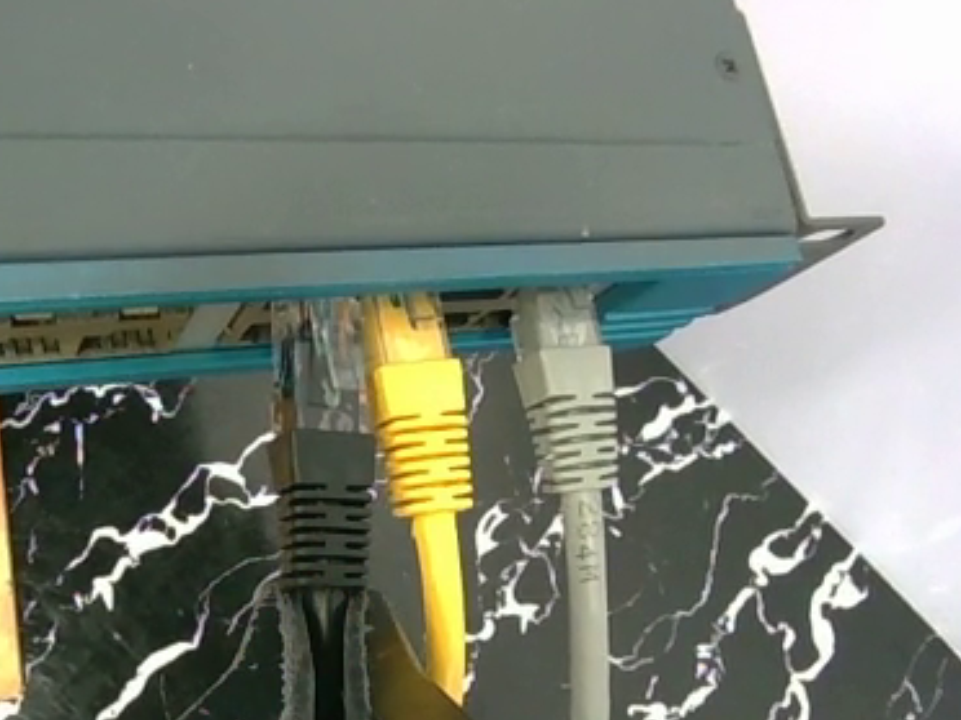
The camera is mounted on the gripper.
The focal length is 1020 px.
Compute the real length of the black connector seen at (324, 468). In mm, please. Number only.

21

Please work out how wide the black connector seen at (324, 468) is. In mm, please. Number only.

12

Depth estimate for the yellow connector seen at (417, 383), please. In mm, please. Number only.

146

